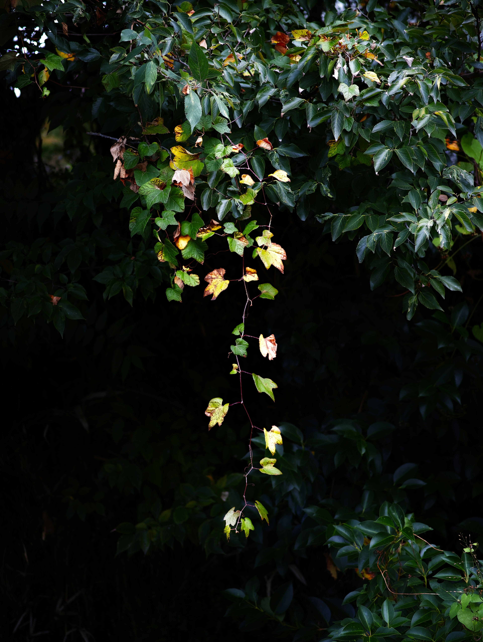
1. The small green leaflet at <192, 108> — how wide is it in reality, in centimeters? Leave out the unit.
3
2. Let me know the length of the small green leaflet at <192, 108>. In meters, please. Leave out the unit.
0.08
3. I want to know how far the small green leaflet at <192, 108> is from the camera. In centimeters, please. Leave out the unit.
137
